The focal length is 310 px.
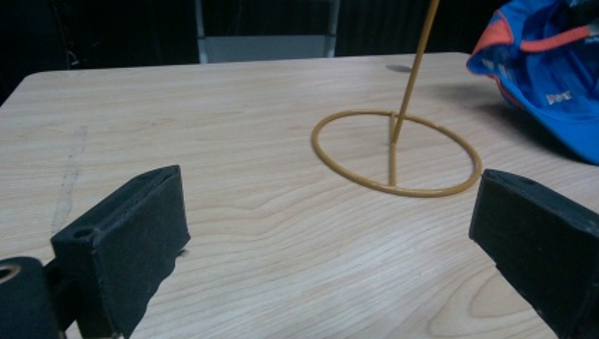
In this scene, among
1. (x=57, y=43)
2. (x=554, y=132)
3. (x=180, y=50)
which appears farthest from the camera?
(x=180, y=50)

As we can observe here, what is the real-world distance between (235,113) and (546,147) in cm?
34.1

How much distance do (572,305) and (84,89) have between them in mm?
467

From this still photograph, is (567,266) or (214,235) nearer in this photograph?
(567,266)

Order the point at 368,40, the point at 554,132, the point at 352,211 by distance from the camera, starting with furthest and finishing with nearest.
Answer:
the point at 368,40 > the point at 554,132 > the point at 352,211

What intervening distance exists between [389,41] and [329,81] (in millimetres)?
2247

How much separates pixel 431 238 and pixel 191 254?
0.153m

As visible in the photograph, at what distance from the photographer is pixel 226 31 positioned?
1782mm

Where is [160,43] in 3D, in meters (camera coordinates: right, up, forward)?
(-0.664, 0.606, 1.454)

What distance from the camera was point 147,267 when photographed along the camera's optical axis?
0.073 meters

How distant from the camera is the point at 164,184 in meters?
0.080

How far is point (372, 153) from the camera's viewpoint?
290 millimetres

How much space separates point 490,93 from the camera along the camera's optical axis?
467 mm

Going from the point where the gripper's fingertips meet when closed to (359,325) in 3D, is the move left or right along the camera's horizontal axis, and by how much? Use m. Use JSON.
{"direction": "right", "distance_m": 0.020}

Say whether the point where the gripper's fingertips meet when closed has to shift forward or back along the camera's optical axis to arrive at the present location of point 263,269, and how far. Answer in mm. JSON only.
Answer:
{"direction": "forward", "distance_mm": 61}

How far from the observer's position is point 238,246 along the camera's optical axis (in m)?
0.187

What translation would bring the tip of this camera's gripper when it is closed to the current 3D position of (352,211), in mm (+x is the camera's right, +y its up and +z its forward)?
(28, -22, 107)

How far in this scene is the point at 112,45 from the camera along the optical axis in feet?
5.226

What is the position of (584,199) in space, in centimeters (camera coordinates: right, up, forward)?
(23.4, -2.5, 25.0)

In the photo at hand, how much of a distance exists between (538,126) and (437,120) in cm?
13.0

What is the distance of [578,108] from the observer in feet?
1.135

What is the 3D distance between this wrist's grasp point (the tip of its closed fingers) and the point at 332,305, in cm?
7.8

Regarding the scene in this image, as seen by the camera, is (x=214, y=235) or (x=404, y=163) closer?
(x=214, y=235)

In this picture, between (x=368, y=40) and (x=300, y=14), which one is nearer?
(x=300, y=14)

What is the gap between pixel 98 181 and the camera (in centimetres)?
23.0

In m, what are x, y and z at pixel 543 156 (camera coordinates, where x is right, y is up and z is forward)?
(0.249, 0.014, 0.311)

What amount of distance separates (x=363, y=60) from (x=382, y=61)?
3.6 centimetres
